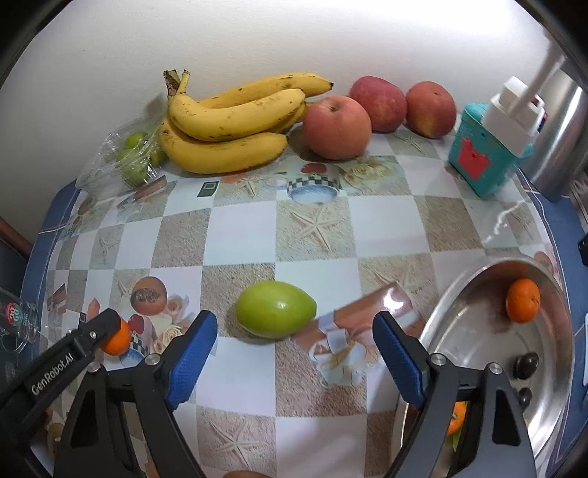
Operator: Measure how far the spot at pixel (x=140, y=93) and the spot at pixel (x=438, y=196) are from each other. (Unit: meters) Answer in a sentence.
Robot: The distance from the spot at pixel (x=140, y=93) to the spot at pixel (x=438, y=196) is 0.461 meters.
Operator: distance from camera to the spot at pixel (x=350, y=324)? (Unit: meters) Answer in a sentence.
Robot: In camera coordinates, the spot at pixel (x=350, y=324) has a depth of 0.157 meters.
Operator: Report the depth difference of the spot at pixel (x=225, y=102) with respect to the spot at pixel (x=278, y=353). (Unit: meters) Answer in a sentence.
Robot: From the camera, the spot at pixel (x=225, y=102) is more distant than the spot at pixel (x=278, y=353) by 0.060 meters.
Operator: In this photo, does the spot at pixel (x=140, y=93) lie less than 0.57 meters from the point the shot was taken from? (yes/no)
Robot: yes
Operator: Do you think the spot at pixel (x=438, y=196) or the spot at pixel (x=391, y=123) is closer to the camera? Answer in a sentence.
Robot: Between the spot at pixel (x=391, y=123) and the spot at pixel (x=438, y=196), the nearer to the camera turns out to be the spot at pixel (x=438, y=196).
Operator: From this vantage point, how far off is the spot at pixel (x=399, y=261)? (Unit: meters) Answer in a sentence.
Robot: The camera sees the spot at pixel (x=399, y=261) at a depth of 0.170 meters.
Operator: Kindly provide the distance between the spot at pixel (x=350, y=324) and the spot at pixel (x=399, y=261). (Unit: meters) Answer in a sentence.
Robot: A straight line from the spot at pixel (x=350, y=324) to the spot at pixel (x=399, y=261) would be 0.065 meters long.
